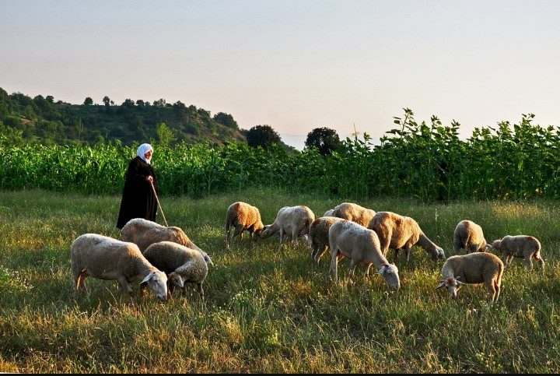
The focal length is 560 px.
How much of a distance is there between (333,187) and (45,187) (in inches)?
486

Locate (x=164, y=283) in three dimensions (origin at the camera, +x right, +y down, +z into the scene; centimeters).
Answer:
(-151, 125, 738)

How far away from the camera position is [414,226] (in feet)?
34.1

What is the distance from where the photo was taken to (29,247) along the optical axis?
1177cm

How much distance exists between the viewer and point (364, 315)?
7.21 meters

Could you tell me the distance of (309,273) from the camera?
9289 millimetres

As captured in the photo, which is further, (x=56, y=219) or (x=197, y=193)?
(x=197, y=193)

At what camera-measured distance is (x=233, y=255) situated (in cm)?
1066

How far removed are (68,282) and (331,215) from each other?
5357 millimetres

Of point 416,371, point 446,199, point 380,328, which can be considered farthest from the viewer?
point 446,199

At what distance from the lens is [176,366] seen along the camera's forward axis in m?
5.81

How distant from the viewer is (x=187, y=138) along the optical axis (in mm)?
71750

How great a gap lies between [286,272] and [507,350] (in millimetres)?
3935

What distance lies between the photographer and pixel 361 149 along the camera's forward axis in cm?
2066

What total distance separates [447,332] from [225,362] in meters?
2.64

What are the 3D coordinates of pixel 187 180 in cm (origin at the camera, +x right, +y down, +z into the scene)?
(-384, -32, 2333)

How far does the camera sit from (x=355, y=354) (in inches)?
236

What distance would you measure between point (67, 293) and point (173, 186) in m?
14.9

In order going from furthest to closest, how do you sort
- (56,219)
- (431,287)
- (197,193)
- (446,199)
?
1. (197,193)
2. (446,199)
3. (56,219)
4. (431,287)

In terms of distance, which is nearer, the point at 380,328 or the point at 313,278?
the point at 380,328

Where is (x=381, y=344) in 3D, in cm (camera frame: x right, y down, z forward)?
(114, 175, 631)

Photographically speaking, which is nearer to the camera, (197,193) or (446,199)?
(446,199)

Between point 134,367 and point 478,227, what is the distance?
7.48 metres
